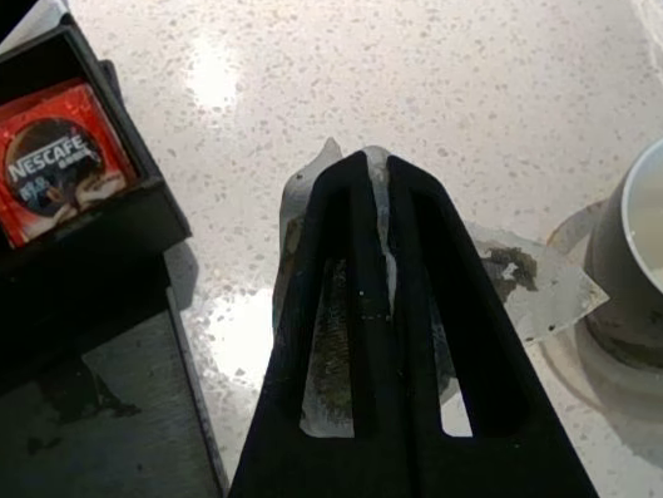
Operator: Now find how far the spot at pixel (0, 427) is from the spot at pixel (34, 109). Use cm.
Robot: About 14.6 cm, straight-line.
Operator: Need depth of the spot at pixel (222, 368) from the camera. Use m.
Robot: Approximately 0.390 m.
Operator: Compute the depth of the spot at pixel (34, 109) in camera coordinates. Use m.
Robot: The depth is 0.358 m.
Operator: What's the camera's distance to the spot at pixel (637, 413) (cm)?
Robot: Looks like 38.8 cm.
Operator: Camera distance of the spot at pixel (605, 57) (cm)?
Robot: 46.8 cm.
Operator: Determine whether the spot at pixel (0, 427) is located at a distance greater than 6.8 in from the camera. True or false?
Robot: true
